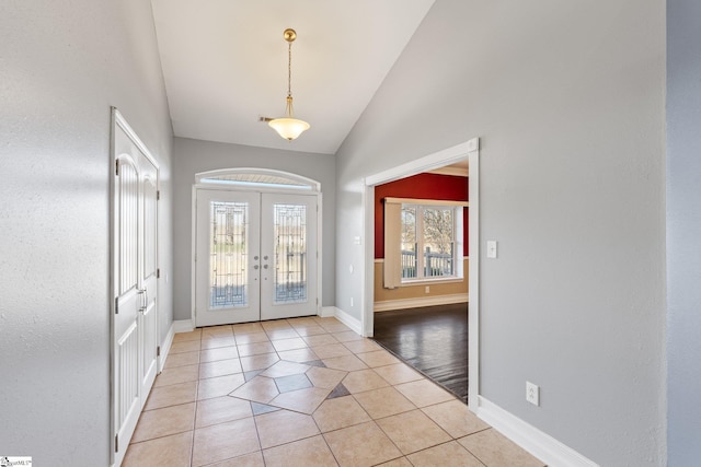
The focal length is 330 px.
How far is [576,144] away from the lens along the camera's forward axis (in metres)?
1.98

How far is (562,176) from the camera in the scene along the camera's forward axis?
81.4 inches

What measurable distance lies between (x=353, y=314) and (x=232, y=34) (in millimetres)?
3985

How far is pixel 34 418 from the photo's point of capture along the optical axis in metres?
1.07

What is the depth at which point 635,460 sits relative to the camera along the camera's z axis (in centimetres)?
169

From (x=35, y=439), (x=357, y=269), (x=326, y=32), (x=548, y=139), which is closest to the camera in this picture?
(x=35, y=439)

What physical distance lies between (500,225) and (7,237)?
268cm

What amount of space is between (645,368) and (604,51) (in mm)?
1727

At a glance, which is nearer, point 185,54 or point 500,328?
point 500,328

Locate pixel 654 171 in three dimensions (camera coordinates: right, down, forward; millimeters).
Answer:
(1522, -313, 1631)

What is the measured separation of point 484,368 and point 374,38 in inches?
141

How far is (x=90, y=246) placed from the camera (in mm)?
1584

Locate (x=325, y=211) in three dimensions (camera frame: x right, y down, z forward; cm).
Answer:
(-44, -39, 582)

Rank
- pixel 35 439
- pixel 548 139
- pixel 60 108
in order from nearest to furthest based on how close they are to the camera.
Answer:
pixel 35 439 < pixel 60 108 < pixel 548 139

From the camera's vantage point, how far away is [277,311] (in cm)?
556

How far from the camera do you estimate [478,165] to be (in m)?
2.71

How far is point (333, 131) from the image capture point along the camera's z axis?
524cm

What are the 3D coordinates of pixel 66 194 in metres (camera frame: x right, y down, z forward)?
(-1.14, -0.16, 1.31)

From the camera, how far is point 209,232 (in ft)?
16.8

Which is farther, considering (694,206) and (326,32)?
(326,32)

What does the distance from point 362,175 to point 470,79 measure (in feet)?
7.40

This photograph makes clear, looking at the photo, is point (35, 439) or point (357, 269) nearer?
point (35, 439)

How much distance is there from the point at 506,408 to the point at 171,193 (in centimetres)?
469
